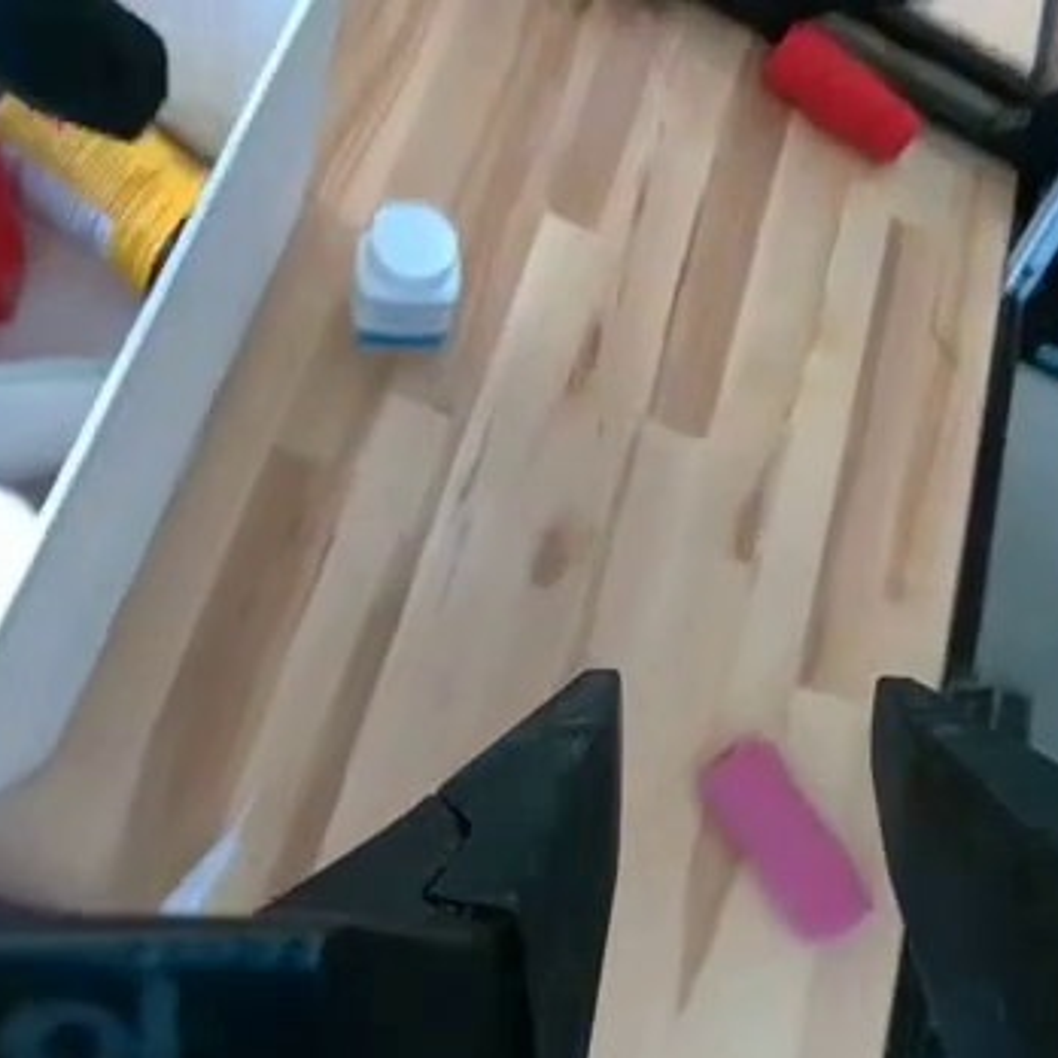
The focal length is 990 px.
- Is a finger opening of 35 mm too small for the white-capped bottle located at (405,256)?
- Yes.
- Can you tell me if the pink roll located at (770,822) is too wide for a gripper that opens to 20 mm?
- Yes.
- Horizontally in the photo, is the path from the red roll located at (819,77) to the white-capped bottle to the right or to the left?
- Left.
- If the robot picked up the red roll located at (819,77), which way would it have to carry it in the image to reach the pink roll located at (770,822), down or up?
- Down.
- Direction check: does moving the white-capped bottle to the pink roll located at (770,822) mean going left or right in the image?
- Right.
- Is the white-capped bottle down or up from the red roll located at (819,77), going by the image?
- Down.
